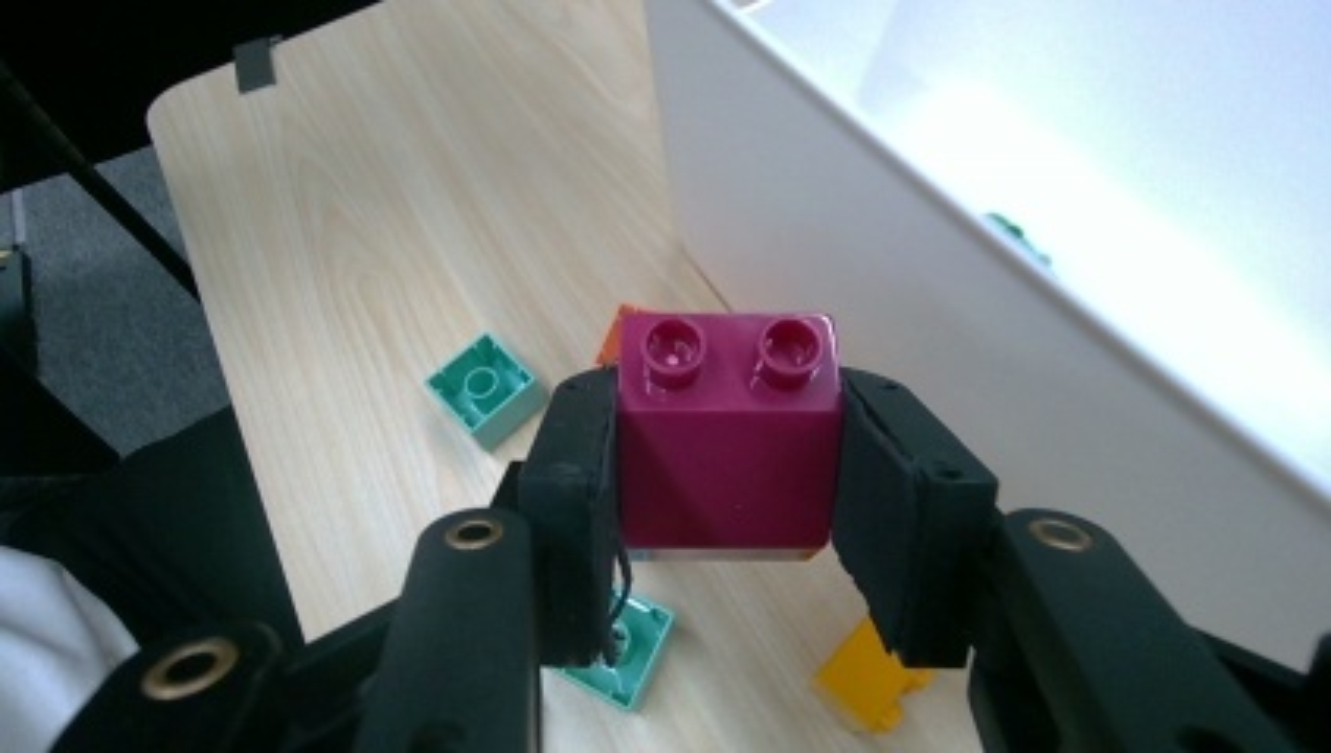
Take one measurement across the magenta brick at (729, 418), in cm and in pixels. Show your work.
Real size: about 3.3 cm
Endpoints: (729, 315), (729, 547)
Size in the image = 547 - 315 = 232 px
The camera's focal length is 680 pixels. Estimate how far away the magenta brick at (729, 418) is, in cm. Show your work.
Depth = focal length * real size / size in the image = 680 * 3.3 / 232 = 9.7 cm
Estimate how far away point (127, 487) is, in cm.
35.9
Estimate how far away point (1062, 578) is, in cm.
6.1
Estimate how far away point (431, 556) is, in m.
0.064
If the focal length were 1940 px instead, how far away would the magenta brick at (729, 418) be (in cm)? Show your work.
Depth = focal length * real size / size in the image = 1940 * 3.3 / 232 = 27.6 cm
